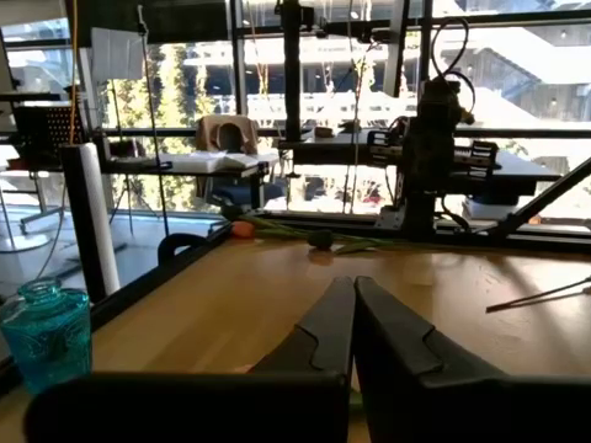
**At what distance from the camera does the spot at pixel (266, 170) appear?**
approximately 246.0 cm

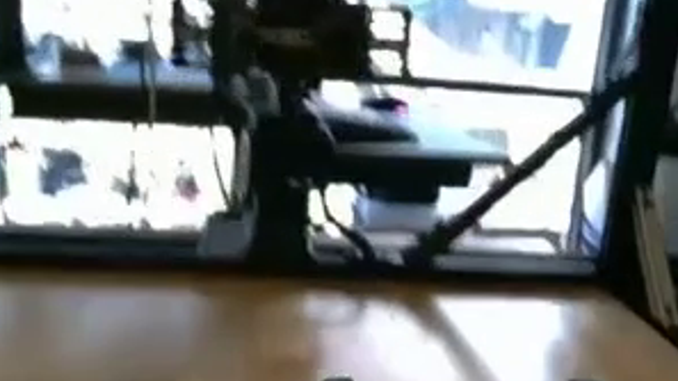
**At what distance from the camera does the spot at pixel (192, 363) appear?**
approximately 54.4 cm

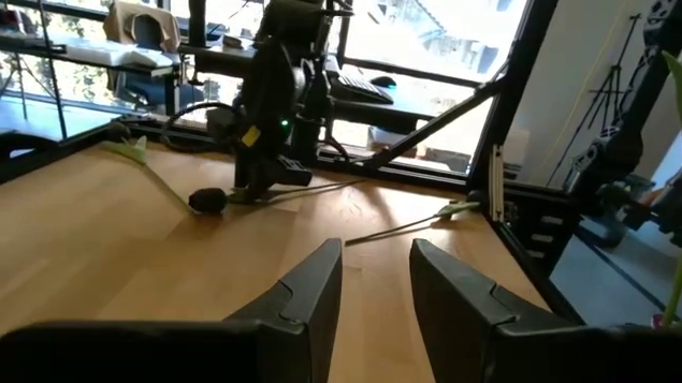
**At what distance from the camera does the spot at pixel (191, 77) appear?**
approximately 105.1 cm

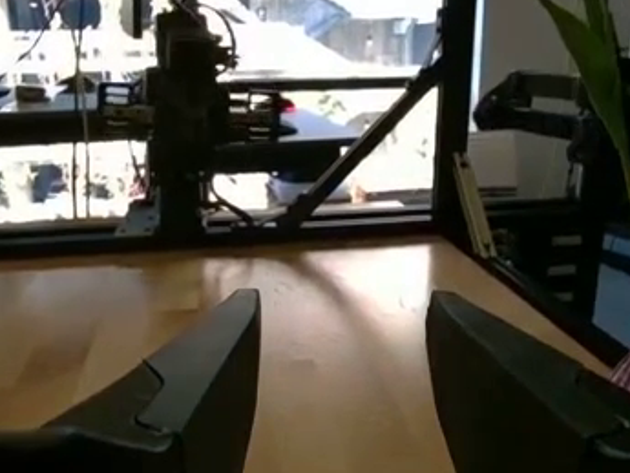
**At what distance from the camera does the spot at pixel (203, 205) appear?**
approximately 77.0 cm

